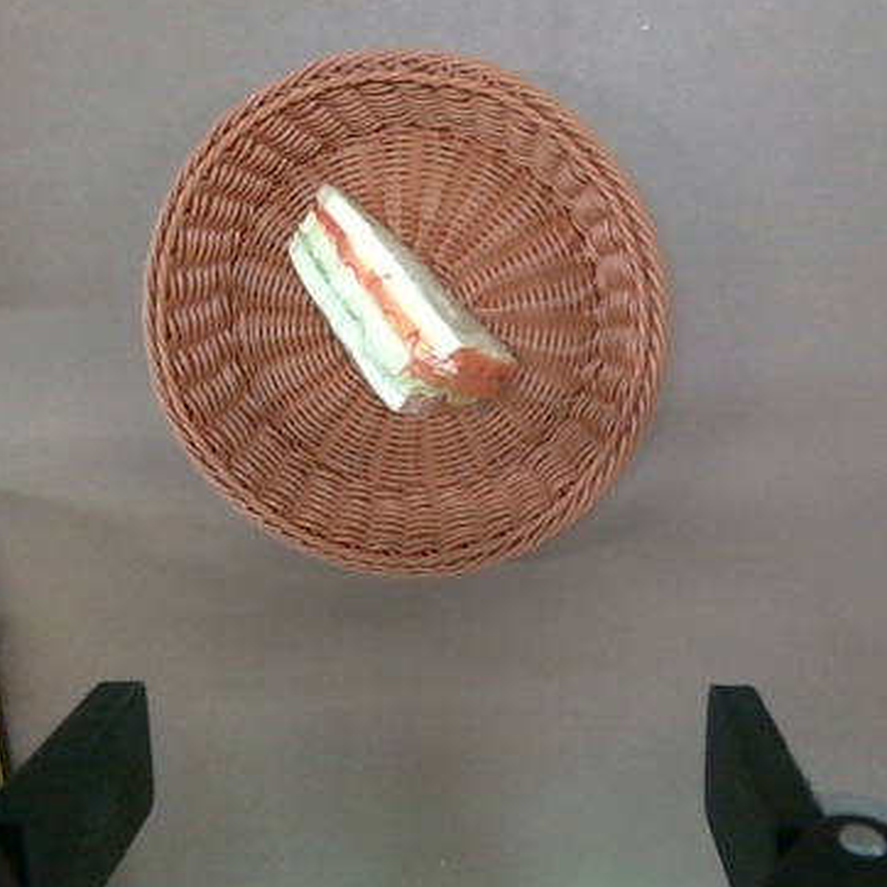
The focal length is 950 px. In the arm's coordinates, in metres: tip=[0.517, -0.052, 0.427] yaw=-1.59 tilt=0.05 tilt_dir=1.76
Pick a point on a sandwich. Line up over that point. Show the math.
Sandwich: at (398, 302)
Going straight down, the gripper lands at: (514, 371)
Offset right in the picture ~ -0.057 m
Offset up in the picture ~ 0.042 m
Picture right, in the arm's axes = (cos(yaw), sin(yaw)) = (cos(-1.59), sin(-1.59)) = (-0.019, -1.000)
Picture up, in the arm's axes = (-sin(yaw), cos(yaw)) = (1.000, -0.019)
Move = offset right * picture right + offset up * picture up = -0.057 * (-0.019, -1.000) + 0.042 * (1.000, -0.019) = (0.043, 0.056) m
Goal = tip + move = (0.517, -0.052) + (0.043, 0.056) = (0.560, 0.004) m
Length of the move = sqrt(0.043**2 + 0.056**2) = 0.071 m
Lined up to begin with (within 0.02 m)? 0.071 >= 0.02, so no
